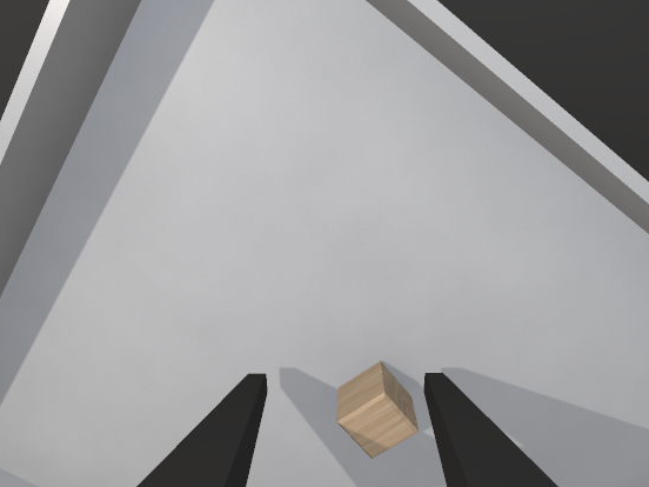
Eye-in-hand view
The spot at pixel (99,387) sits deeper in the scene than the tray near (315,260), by 0.024 meters.
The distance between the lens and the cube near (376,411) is 0.146 meters.
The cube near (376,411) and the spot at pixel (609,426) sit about 0.108 meters from each other.
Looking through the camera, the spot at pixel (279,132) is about 0.140 meters away.
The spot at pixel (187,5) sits 0.130 meters from the camera.
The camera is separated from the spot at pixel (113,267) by 0.160 meters.
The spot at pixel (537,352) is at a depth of 0.160 meters.
